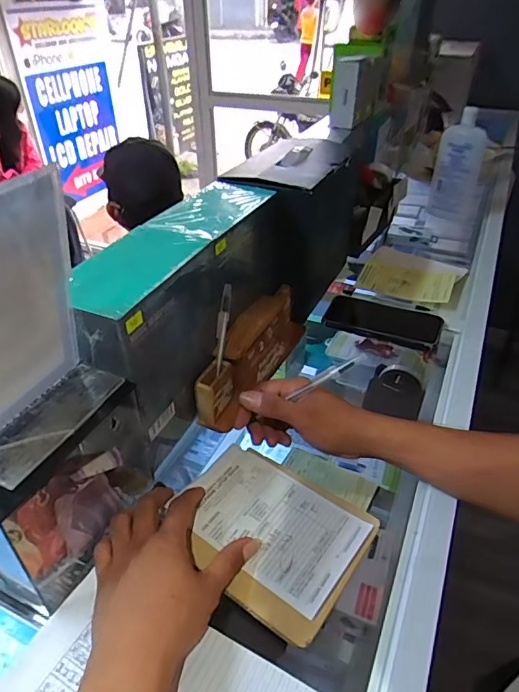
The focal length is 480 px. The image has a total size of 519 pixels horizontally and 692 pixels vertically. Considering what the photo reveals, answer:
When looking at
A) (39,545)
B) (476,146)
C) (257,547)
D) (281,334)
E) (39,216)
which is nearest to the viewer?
(39,216)

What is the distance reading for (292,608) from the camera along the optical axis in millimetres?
384

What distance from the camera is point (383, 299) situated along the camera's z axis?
792 mm

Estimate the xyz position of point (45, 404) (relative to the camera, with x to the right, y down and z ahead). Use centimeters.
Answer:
(-17.3, 4.8, 38.6)

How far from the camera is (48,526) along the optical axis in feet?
1.263

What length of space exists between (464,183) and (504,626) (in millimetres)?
1296

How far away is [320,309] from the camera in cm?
80.5

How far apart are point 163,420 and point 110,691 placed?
24.7 centimetres

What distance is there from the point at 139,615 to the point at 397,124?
1179 mm

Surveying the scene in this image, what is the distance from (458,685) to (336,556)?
1261 mm

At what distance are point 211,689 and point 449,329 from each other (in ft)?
1.898

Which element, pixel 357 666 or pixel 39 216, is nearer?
pixel 39 216

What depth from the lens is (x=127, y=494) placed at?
46.6 cm

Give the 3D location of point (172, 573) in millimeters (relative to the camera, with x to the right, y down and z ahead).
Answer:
(-65, 170, 354)

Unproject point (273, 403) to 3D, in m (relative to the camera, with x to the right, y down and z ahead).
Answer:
(0.014, 0.058, 0.489)

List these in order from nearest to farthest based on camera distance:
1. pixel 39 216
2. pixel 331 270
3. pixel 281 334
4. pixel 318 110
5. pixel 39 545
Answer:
pixel 39 216
pixel 39 545
pixel 281 334
pixel 331 270
pixel 318 110

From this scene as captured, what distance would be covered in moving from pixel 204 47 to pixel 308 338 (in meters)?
1.918

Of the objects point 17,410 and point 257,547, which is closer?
point 17,410

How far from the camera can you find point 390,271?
881mm

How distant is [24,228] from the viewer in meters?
0.312

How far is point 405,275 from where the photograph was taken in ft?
2.840

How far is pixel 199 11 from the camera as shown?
7.323 ft

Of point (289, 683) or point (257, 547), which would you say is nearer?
point (289, 683)
